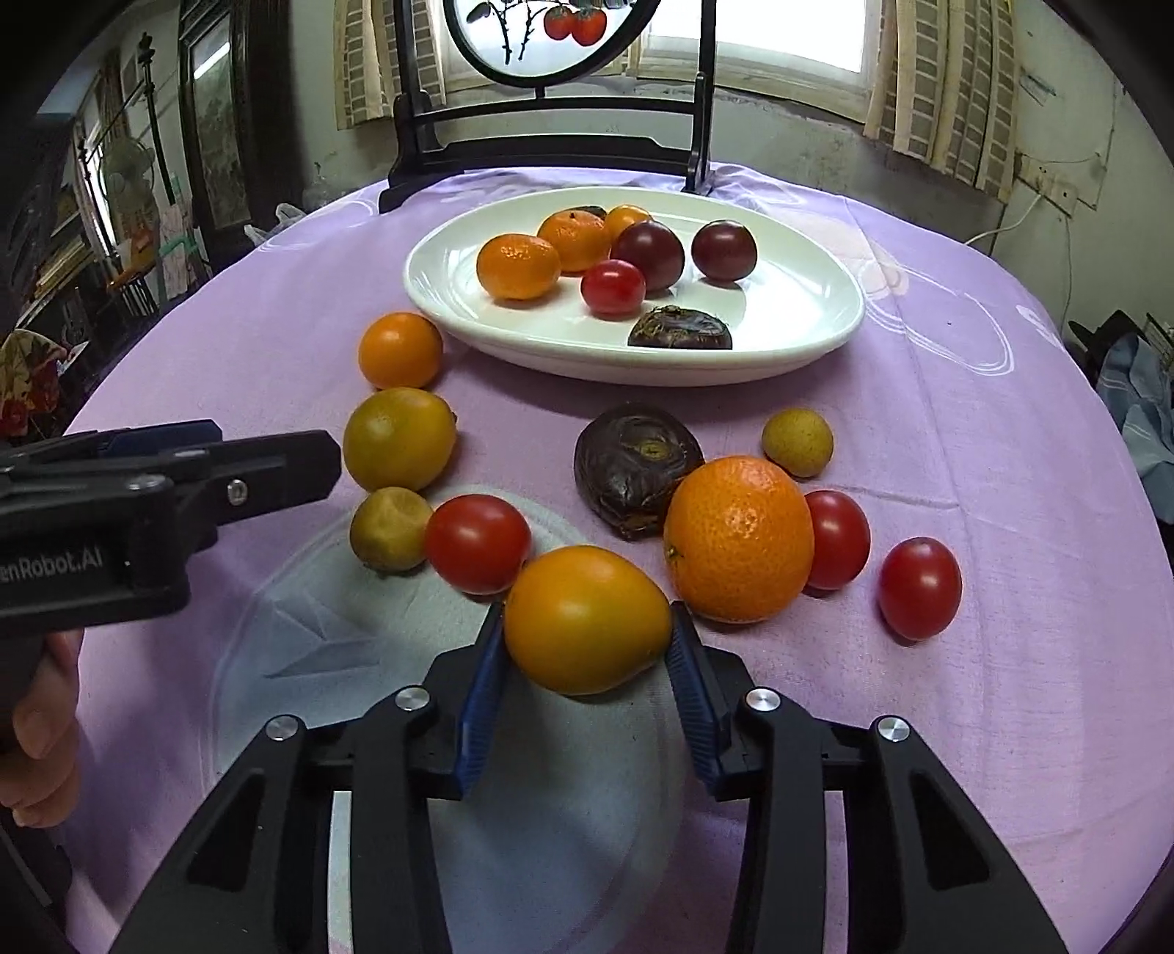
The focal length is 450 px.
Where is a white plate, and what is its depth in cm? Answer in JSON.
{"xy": [800, 303], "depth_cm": 22.4}
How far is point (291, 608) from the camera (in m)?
0.127
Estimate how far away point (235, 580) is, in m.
0.132
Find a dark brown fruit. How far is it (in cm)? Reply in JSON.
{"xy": [633, 455], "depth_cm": 13.9}
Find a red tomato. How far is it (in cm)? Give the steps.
Location: (475, 538)
Opposite edges: (452, 586), (499, 499)
Size in the image = sqrt((499 - 452)^2 + (586 - 499)^2) = 99 px
Physical size: about 2.8 cm
Depth = focal length * physical size / size in the image = 450 * 2.8 / 99 = 12.7 cm
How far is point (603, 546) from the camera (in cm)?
14.2
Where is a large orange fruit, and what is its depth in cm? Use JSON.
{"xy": [739, 541], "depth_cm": 10.0}
